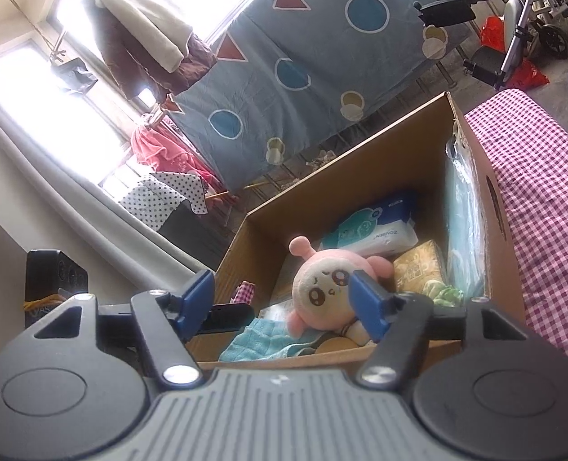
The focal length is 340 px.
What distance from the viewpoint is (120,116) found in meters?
2.505

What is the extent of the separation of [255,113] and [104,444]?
6.954ft

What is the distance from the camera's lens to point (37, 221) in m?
1.129

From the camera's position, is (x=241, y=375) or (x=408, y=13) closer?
(x=241, y=375)

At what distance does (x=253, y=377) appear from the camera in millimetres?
66

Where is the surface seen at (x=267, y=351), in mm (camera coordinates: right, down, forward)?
(-21, 157, 413)

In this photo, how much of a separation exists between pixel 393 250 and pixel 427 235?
47mm

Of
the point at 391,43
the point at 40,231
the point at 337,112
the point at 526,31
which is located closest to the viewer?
the point at 526,31

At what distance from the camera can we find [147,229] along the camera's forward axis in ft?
4.819

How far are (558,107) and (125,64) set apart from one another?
1896mm

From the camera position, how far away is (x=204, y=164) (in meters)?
2.445

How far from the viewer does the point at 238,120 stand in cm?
208.7

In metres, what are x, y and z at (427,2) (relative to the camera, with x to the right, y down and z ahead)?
(0.705, -1.088, 1.238)

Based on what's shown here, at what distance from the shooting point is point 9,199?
1042mm

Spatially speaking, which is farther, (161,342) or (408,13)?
(408,13)

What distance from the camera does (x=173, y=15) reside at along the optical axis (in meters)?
1.384

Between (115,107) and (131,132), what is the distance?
289 mm
